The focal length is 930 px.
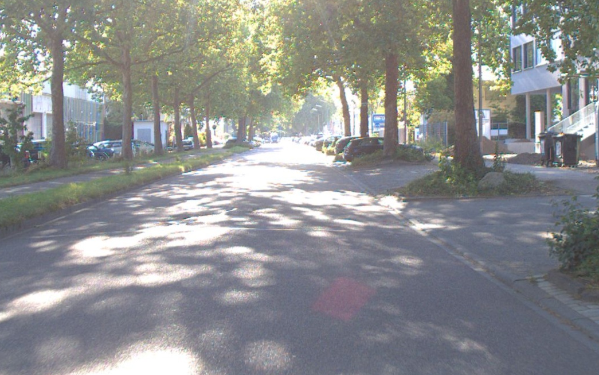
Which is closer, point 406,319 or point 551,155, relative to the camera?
point 406,319

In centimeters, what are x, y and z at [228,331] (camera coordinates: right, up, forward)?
(-57, -109, 742)

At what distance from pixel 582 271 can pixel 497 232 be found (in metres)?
5.47

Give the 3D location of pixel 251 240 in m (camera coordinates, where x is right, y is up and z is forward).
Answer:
(-0.73, -0.76, 14.16)

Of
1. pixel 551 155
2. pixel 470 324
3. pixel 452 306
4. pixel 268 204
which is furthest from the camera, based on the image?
pixel 551 155

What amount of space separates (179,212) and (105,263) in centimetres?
833

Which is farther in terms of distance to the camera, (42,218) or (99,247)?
(42,218)

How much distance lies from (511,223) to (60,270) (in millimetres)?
8456

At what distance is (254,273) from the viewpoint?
10.6m

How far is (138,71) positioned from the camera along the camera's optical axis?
65989mm

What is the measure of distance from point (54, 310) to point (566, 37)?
2230cm

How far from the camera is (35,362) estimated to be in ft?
21.1

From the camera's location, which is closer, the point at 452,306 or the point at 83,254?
the point at 452,306

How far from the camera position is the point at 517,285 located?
10037 mm

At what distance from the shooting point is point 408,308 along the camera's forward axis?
849 centimetres

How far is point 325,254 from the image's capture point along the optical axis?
1249 centimetres

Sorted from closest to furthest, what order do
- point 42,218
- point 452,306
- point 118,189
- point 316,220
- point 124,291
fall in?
point 452,306 → point 124,291 → point 316,220 → point 42,218 → point 118,189

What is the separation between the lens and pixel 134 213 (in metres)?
20.1

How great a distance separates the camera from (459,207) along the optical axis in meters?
20.3

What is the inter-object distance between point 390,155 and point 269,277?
35.4 m

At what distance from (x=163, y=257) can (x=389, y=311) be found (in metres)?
4.57

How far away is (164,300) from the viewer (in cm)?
883

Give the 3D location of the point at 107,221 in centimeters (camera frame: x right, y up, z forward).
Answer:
(-368, -63, 1789)
